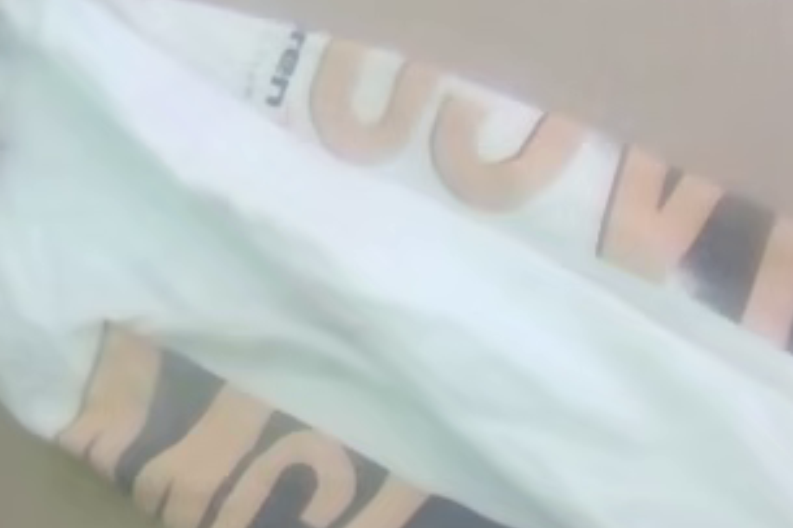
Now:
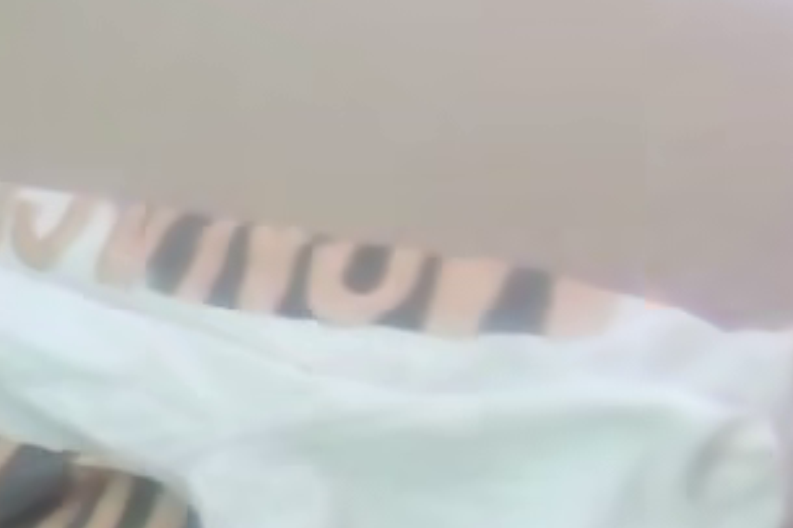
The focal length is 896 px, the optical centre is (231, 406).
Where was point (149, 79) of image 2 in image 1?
out of view
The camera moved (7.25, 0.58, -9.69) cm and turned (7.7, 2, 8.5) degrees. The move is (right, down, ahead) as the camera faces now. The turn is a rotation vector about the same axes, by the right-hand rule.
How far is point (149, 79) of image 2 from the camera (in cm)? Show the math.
Match in image 1: out of view, so can't triangulate
Depth by eye ≈ 46.0 cm
